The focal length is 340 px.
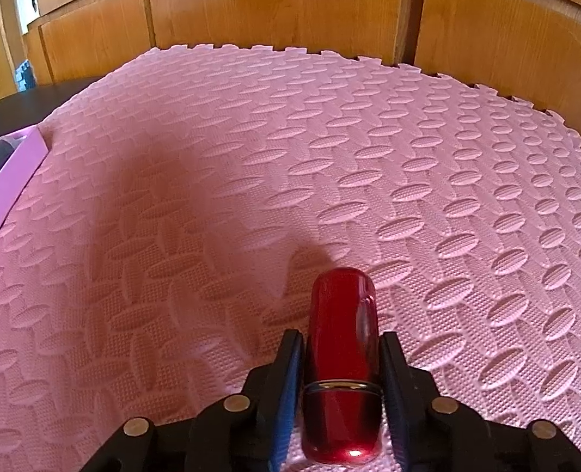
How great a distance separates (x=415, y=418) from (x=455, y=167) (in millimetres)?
182

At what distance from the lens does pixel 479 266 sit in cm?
15.0

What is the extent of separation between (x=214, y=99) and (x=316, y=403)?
26.6cm

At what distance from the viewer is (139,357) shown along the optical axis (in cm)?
12.8

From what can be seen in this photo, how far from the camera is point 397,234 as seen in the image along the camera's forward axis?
6.56 inches

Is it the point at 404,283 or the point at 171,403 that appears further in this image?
the point at 404,283

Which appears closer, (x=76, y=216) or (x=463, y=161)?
(x=76, y=216)

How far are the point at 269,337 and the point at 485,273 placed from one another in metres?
0.11

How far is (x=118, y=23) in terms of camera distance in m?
0.43

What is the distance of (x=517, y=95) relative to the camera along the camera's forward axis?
0.980 feet

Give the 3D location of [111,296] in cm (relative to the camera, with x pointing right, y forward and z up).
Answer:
(-9.0, 14.8, -2.8)

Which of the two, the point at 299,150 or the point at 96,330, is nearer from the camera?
the point at 96,330

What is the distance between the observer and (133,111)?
0.28m

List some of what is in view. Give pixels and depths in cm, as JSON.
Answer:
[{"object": "pink foam mat", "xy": [292, 177], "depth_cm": 20.0}, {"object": "glossy red capsule", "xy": [341, 351], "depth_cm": 10.2}]

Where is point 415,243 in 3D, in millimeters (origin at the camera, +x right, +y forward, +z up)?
(63, 162, -4)

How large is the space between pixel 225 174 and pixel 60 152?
0.592 ft

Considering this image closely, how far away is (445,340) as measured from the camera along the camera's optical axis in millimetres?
126

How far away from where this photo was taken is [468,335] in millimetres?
126
